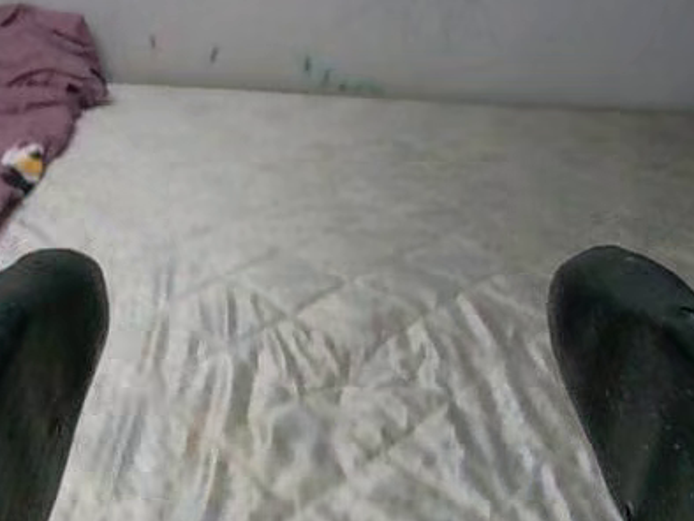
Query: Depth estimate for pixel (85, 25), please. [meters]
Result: 1.279 m
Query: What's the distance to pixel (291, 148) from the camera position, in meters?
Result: 1.125 m
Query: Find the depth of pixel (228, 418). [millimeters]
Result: 590 mm
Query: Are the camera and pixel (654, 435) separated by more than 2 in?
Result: yes
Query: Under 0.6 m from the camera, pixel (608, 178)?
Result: no
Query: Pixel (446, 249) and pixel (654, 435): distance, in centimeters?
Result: 80.8 cm
